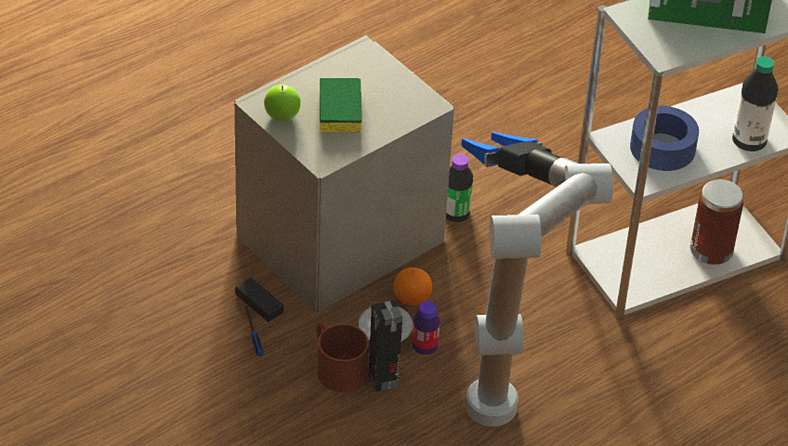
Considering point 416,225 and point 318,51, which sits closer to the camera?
point 416,225

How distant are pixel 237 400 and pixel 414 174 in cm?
50.7

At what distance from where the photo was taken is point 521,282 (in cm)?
358.6

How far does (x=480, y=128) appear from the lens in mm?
4383

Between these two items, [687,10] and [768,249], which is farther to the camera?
[768,249]

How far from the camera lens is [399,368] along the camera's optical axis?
3.87 meters

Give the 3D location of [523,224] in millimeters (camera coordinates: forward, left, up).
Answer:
(3487, -201, -2)

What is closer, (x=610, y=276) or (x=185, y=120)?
(x=610, y=276)

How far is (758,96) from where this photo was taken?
3838 mm

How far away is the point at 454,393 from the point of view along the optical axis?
3.90 meters

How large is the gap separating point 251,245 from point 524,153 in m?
0.58

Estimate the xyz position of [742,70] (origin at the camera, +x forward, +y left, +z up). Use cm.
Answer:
(453.6, -70.2, 30.8)

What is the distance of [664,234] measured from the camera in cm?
417.5

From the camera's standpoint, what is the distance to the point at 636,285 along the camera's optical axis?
4080 mm

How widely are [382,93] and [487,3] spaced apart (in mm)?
774

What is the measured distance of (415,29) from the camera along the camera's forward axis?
458.7 centimetres

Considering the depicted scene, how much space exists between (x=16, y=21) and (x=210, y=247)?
2.484 feet
